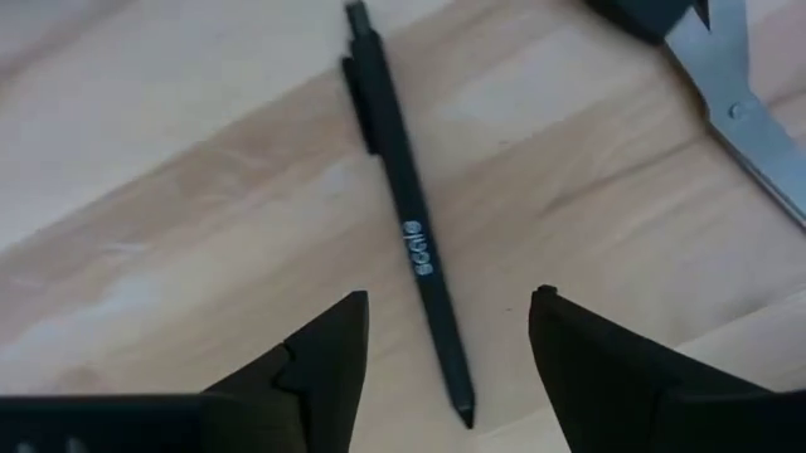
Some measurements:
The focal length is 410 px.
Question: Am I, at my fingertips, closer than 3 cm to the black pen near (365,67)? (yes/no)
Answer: no

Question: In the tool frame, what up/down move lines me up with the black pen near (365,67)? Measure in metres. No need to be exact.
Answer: up 0.06 m

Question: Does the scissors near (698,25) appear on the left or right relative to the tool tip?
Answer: right

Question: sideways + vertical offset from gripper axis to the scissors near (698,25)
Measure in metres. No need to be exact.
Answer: right 0.07 m; up 0.07 m

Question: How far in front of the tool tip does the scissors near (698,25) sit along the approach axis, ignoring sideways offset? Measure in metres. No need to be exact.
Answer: around 0.03 m

